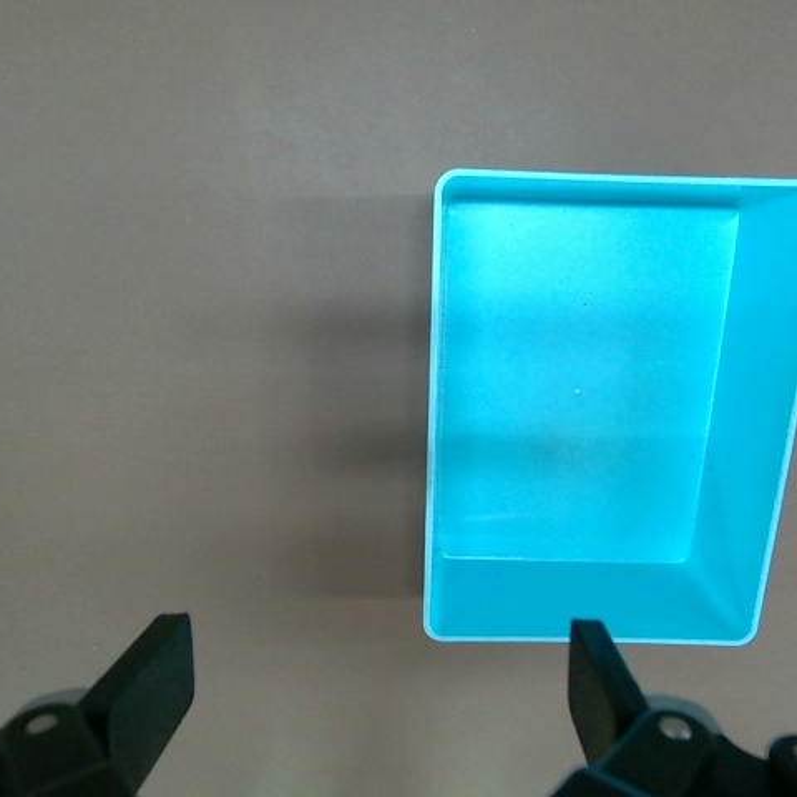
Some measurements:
Test item: indicate whether the blue box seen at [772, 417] is located left or right of the gripper. Right
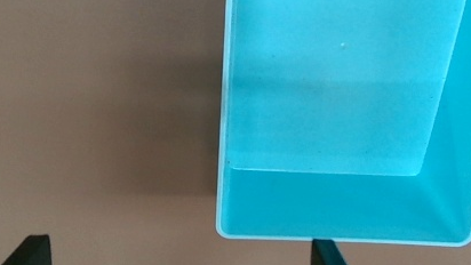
Test item: indicate whether the box seen at [464, 98] is located left or right of the gripper. Right
